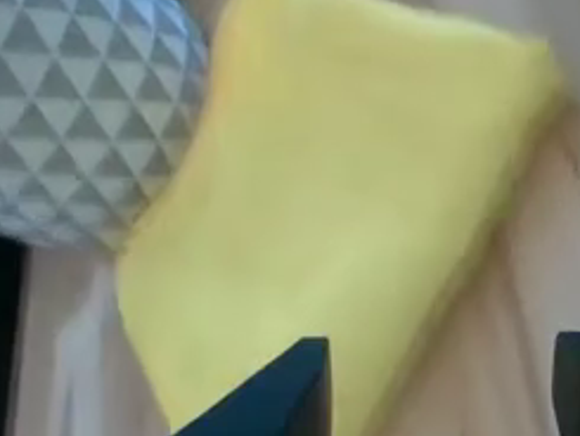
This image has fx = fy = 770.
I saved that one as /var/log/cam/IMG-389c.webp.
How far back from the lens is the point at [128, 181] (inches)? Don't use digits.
Thirteen inches.
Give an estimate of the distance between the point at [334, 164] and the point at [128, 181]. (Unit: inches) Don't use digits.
Five inches.
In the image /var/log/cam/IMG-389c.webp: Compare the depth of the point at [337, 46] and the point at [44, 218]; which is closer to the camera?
The point at [337, 46].
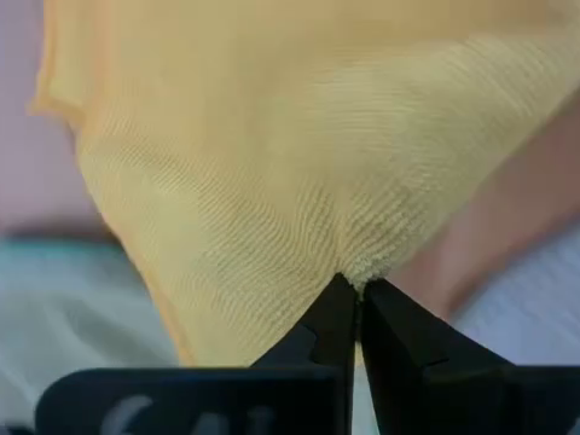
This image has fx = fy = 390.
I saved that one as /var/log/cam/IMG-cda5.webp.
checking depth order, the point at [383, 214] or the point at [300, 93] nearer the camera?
The point at [383, 214].
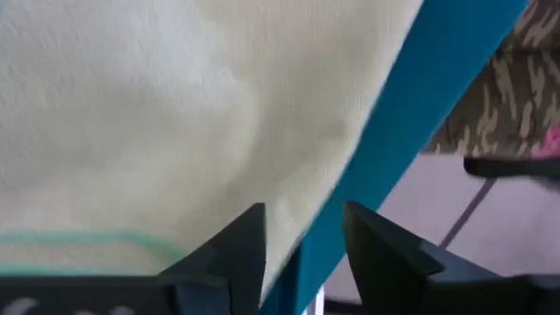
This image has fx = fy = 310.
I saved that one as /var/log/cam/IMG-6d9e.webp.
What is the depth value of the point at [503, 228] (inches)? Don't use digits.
Seventy-one inches.
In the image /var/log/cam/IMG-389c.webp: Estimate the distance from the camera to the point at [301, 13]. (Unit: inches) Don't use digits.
Ten inches.
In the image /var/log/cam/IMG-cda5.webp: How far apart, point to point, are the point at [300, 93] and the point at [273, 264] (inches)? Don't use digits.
Two inches.
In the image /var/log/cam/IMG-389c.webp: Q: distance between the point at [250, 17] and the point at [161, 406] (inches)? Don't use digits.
Six inches.
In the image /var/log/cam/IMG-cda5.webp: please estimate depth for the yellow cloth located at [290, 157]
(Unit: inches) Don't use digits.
Five inches.
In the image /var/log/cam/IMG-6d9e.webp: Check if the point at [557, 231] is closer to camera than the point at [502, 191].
No.
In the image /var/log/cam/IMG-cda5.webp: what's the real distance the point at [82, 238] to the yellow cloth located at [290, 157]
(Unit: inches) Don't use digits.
Six inches.
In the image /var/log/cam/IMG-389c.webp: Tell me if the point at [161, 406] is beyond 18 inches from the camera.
No.
